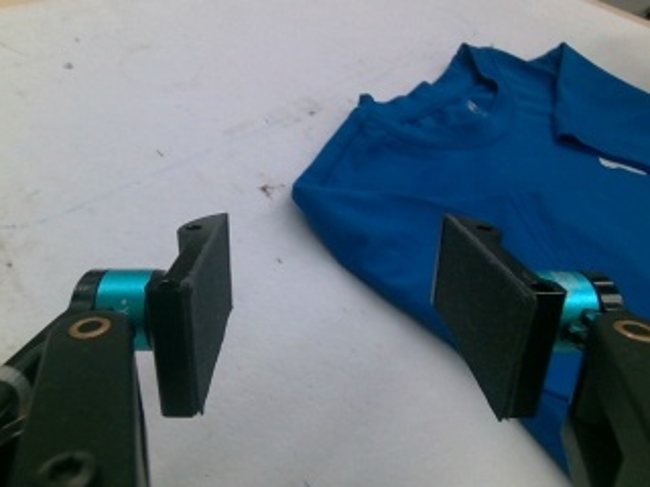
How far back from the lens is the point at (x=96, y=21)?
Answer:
about 30.0 centimeters
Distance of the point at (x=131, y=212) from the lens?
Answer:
about 19.2 centimeters
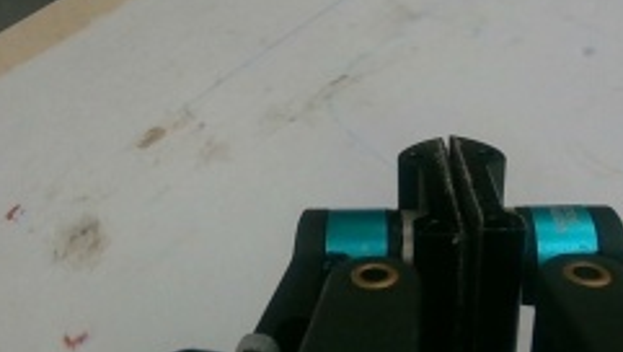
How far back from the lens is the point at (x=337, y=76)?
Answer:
about 30.6 centimeters
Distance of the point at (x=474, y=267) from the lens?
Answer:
about 8.6 centimeters
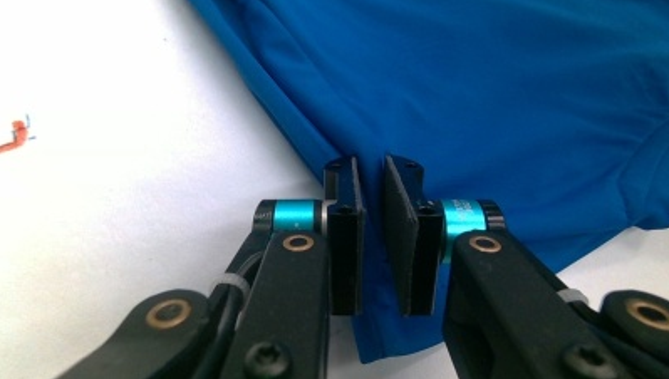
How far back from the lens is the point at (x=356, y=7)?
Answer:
about 14.6 centimeters
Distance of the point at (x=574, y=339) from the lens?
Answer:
about 4.9 centimeters
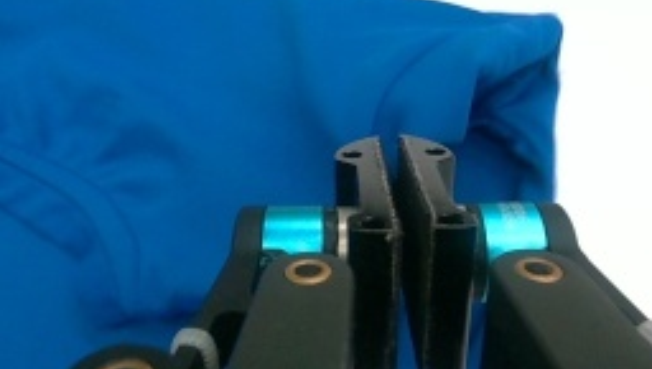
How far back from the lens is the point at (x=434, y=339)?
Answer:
about 8.8 centimeters
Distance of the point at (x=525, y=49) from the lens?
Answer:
about 16.6 centimeters
